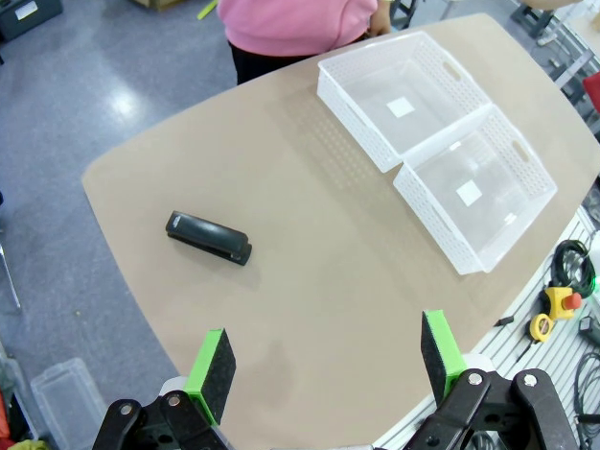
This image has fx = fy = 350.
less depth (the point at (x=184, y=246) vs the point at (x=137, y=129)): the point at (x=184, y=246)
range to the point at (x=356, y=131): 56.5 centimeters
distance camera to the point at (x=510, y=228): 55.1 centimeters
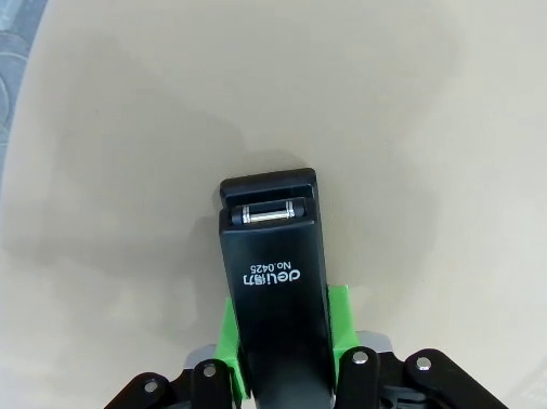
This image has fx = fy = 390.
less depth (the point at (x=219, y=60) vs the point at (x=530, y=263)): the point at (x=219, y=60)
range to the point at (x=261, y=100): 12.4 centimeters
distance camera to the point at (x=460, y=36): 11.5 centimeters
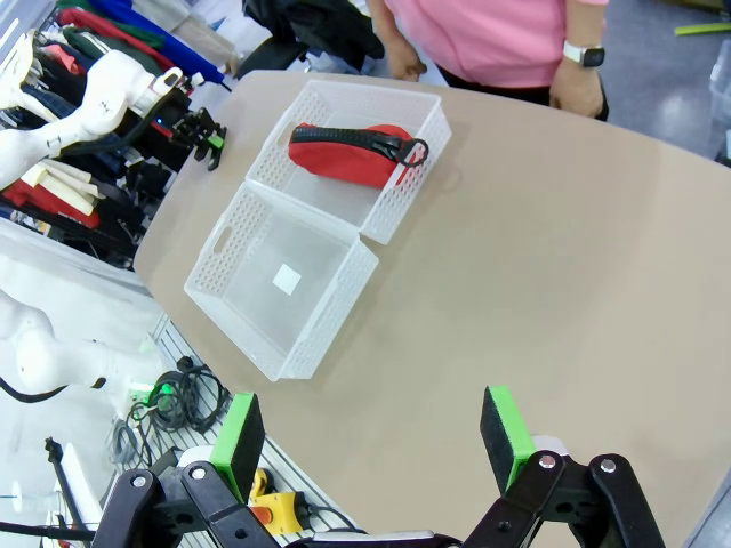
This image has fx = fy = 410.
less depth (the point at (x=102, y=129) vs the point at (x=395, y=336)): the point at (x=395, y=336)
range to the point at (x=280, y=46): 207.4 centimeters
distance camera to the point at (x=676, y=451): 30.3 centimeters
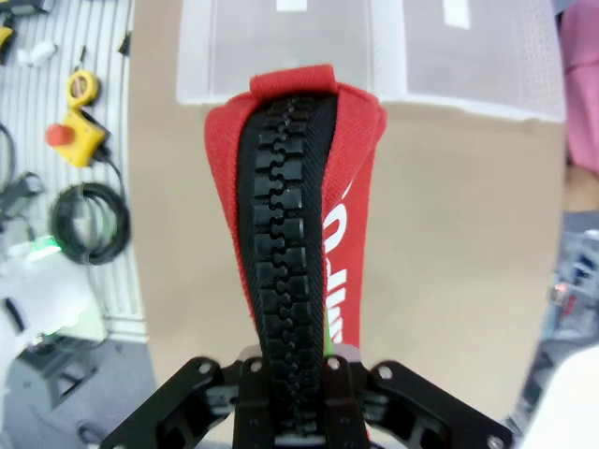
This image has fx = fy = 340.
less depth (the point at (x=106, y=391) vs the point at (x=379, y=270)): the point at (x=379, y=270)
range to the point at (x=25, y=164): 51.2 centimeters
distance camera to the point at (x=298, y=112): 8.7 centimeters
